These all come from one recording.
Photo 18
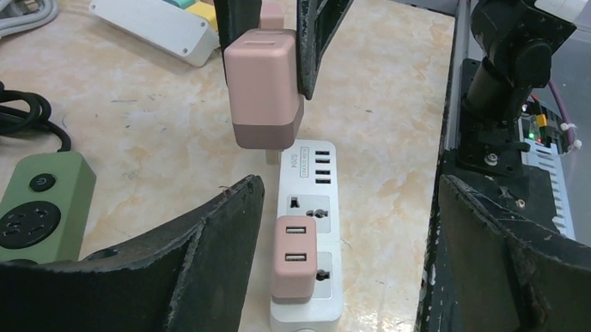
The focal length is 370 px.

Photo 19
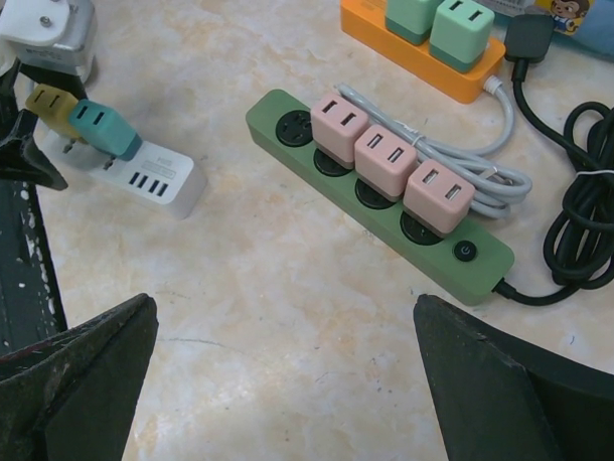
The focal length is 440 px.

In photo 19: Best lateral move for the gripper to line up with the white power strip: left.
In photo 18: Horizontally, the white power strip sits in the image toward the left.
